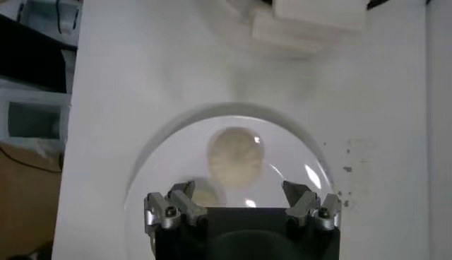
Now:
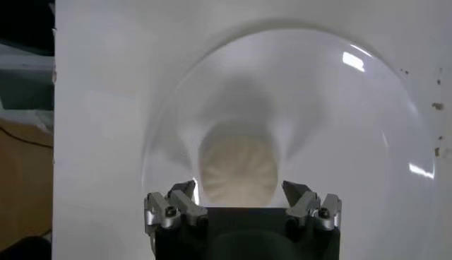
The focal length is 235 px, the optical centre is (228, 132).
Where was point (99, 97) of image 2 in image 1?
[95, 155]
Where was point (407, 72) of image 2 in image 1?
[325, 143]
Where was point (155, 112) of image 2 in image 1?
[136, 168]
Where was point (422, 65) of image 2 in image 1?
[336, 138]
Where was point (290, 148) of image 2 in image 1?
[234, 198]
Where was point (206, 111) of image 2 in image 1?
[173, 169]
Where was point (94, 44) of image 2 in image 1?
[95, 116]
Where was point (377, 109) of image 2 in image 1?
[299, 172]
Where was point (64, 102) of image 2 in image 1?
[70, 158]
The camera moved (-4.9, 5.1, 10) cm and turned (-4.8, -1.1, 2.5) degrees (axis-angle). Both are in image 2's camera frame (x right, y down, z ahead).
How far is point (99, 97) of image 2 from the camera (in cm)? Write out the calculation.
In image 1: (95, 155)
Lens distortion: small
Corrected for the turn = (95, 155) rotated by (4.8, 1.1, -2.5) degrees = (102, 141)
Disparity in y = 141 − 97 = 44 px
Pixels from centre = 141 − 132 = 9 px
Depth = (focal length × move down − pixels from centre × move ahead) / disparity = (235 × 5.1 − 9 × 10) / 44 = (1198.5 − 90) / 44 = 1108.5 / 44 = 25.2 cm
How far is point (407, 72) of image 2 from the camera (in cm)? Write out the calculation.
In image 1: (325, 143)
Lens distortion: small
Corrected for the turn = (325, 143) rotated by (4.8, 1.1, -2.5) degrees = (330, 119)
Disparity in x = 330 − 407 = -77 px
Pixels from centre = 330 − 228 = 102 px
Depth = (focal length × move right − pixels from centre × move ahead) / disparity = (235 × (-4.9) − 102 × 10) / (-77) = (-1151.5 − 1020) / (-77) = -2171.5 / (-77) = 28.2 cm
